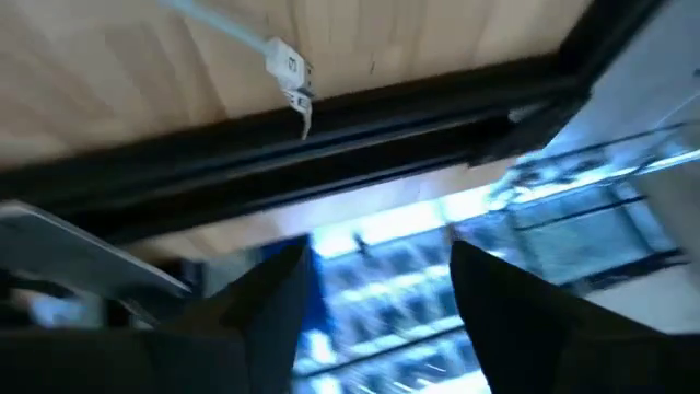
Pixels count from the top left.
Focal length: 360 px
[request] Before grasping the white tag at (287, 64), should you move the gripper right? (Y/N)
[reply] N.
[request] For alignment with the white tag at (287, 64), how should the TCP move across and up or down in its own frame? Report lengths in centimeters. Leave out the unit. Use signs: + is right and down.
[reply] (-3.6, -5.5)
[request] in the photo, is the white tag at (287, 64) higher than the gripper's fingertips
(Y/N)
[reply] Y.
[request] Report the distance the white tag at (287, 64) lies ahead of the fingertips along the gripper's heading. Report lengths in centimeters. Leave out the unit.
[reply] 6.0
